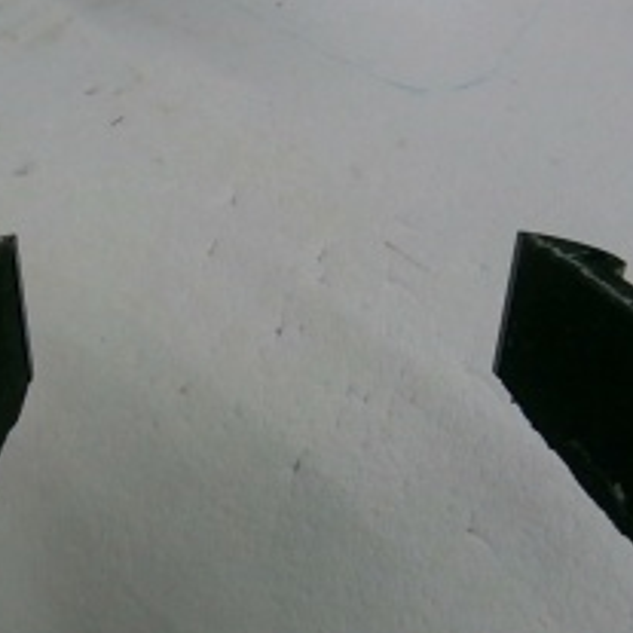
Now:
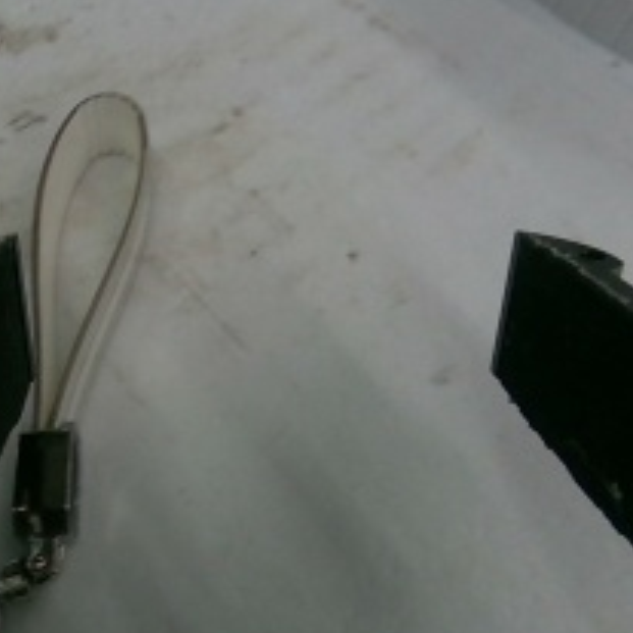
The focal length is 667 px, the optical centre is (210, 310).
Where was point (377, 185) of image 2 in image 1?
out of view
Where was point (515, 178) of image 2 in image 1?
[94, 45]
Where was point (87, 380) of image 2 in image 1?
out of view
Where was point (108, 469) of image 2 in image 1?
out of view
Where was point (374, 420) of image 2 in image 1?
out of view
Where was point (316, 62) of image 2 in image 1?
out of view
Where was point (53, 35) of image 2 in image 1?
out of view
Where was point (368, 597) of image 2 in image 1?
out of view
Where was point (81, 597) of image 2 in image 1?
out of view
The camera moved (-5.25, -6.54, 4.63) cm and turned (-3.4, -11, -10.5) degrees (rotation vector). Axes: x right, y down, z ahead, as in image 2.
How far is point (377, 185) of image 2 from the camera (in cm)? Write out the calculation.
In image 1: out of view, so can't triangulate
Estimated depth ≈ 15.4 cm
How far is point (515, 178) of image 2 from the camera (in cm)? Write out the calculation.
In image 1: (94, 45)
Lens distortion: small
Without the rotation = (94, 45) rotated by (3.4, 11, 10.5) degrees = (276, -5)
Parallax in x = 276 - 515 = -239 px
Pixels from centre = 276 - 210 = 66 px
Depth = (focal length · move right - pixels from centre · move ahead) / parallax = (667 · (-5.25) - 66 · 4.63) / (-239) = (-3501.75 - 305.58) / (-239) = -3807.33 / (-239) = 15.9 cm
